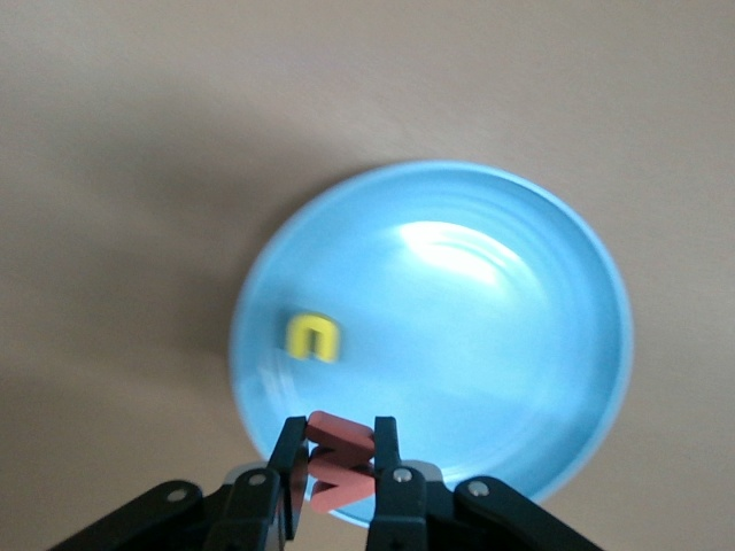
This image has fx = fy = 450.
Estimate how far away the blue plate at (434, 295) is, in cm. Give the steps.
Actual size ≈ 19.2 cm
Edge pixels: (243, 289), (631, 352)
Size in pixels = √((631 − 243)² + (352 − 289)²) = 393 px
Distance = focal length × actual size ÷ size in pixels = 450 × 19.2 ÷ 393 = 22.0 cm
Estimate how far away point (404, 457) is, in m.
0.25
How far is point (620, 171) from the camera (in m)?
0.23
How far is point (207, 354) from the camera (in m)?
0.24
